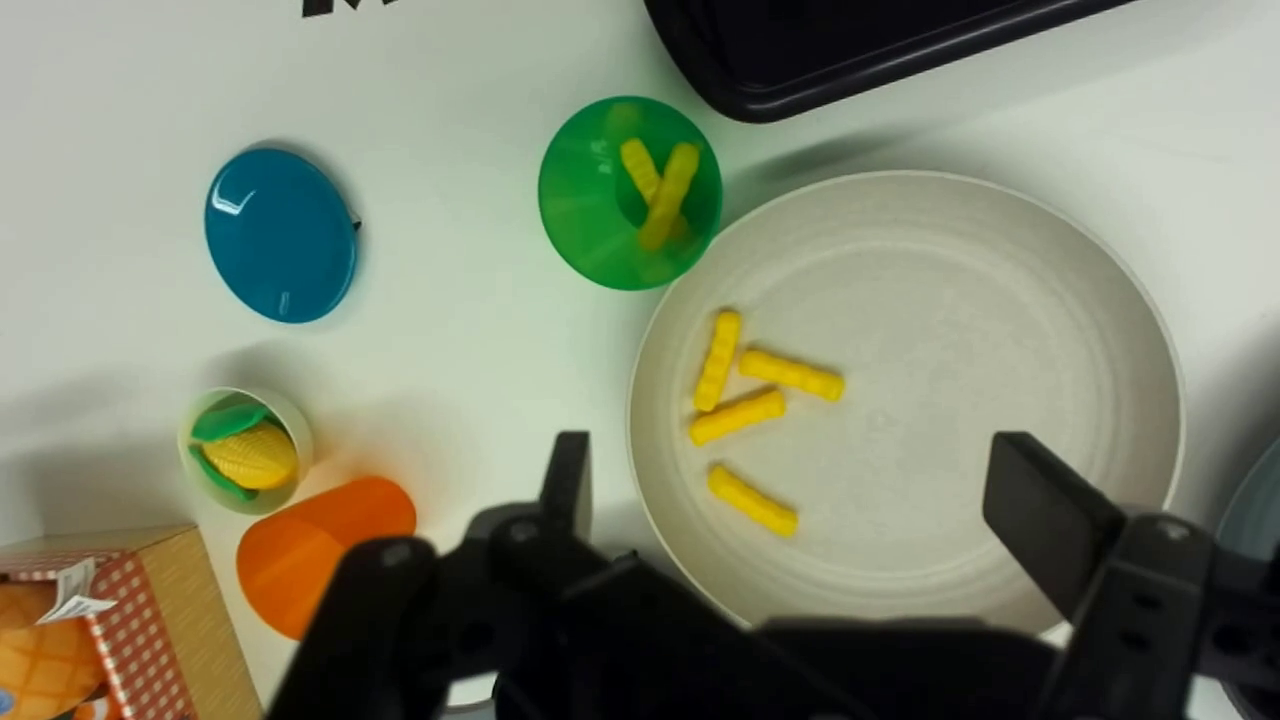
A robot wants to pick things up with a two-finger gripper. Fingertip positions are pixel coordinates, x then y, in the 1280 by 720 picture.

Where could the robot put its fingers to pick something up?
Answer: [[599, 94], [633, 296]]

